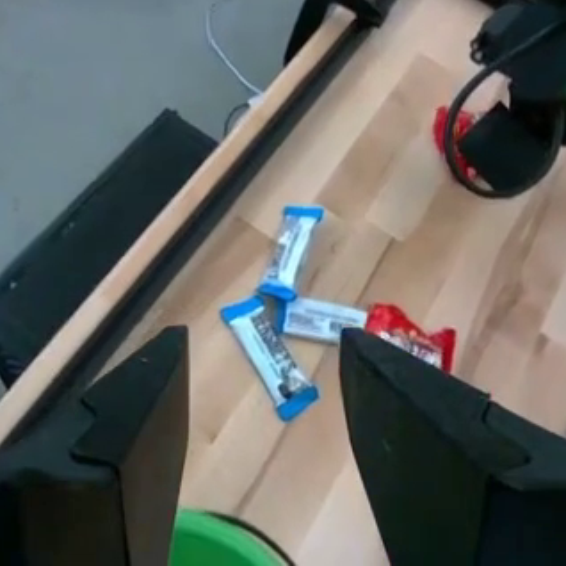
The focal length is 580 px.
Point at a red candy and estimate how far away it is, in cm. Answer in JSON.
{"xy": [394, 319], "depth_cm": 45.2}
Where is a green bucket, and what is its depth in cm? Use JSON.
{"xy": [212, 541], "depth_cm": 26.8}
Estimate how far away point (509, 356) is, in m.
0.469
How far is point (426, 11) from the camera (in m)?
0.615
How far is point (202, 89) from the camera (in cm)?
157.3
